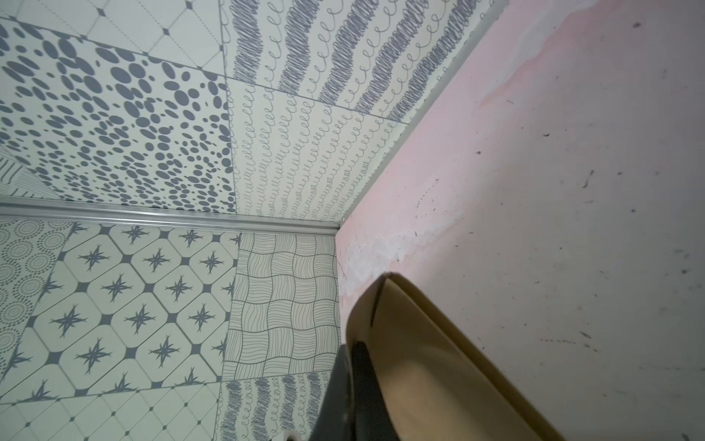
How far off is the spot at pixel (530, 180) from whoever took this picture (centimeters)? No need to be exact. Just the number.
20

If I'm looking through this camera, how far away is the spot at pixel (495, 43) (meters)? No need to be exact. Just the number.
0.24

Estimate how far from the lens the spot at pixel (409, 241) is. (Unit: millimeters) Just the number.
352

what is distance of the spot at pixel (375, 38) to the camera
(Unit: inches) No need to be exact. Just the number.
11

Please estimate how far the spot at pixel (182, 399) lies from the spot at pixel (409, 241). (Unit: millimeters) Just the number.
523

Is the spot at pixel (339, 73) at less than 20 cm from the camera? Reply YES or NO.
NO

